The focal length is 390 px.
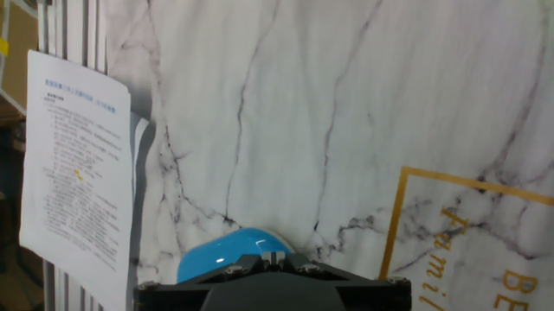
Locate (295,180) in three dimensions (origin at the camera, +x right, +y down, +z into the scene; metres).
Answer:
(0.014, 0.025, 0.330)

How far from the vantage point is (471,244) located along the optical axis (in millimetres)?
265

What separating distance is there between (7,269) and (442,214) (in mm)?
2976

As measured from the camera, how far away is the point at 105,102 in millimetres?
435

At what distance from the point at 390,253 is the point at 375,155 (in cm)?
7.6

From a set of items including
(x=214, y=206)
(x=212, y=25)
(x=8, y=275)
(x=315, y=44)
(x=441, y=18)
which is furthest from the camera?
(x=8, y=275)

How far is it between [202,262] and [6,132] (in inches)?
88.03

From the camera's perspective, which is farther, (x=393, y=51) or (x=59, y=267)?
(x=59, y=267)

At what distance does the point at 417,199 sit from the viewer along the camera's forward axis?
10.95 inches

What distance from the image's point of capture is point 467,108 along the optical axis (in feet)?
0.820

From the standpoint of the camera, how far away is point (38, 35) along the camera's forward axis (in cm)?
49.2

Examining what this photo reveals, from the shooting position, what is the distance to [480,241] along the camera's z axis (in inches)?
10.28

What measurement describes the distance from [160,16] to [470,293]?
0.349 meters

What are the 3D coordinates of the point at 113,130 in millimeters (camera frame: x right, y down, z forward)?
(-183, -24, 434)

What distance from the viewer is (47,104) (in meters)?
0.498

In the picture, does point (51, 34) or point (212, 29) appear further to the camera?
point (51, 34)

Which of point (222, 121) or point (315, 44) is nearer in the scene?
point (315, 44)

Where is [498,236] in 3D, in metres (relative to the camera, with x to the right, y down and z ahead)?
(0.142, 0.055, 0.255)

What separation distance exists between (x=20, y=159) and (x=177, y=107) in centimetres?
217.2

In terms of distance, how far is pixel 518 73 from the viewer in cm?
23.2

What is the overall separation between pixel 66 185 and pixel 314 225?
36.2 cm

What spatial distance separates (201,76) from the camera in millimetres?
362

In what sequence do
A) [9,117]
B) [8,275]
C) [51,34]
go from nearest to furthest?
[51,34]
[9,117]
[8,275]
